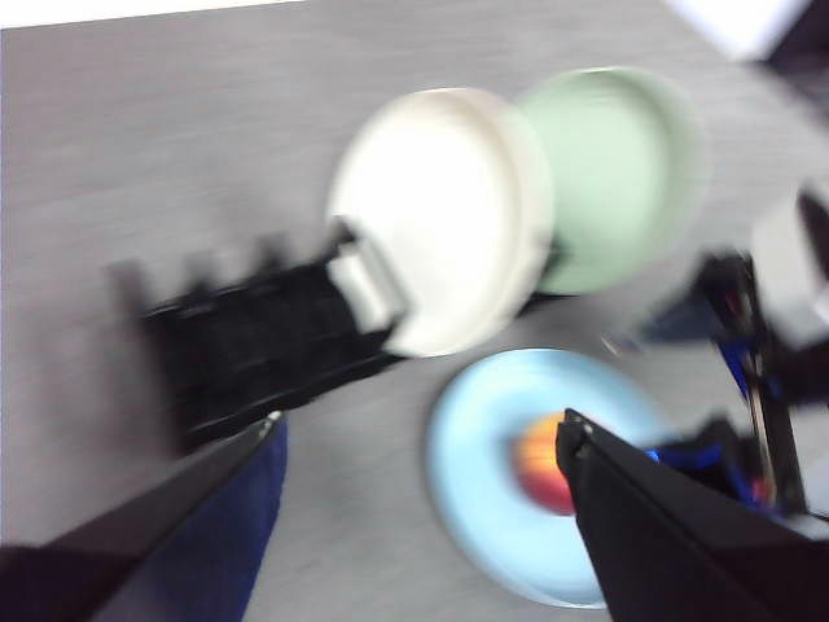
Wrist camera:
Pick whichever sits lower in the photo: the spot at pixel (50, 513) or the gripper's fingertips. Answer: the spot at pixel (50, 513)
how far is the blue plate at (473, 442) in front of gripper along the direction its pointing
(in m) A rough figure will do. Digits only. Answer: 0.28
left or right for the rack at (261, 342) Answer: left
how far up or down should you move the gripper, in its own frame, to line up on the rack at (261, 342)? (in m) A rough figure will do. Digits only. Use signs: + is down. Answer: 0.11
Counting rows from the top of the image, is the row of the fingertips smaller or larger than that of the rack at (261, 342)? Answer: larger
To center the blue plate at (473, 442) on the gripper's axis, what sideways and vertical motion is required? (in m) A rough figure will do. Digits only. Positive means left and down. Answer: [-0.04, 0.19]
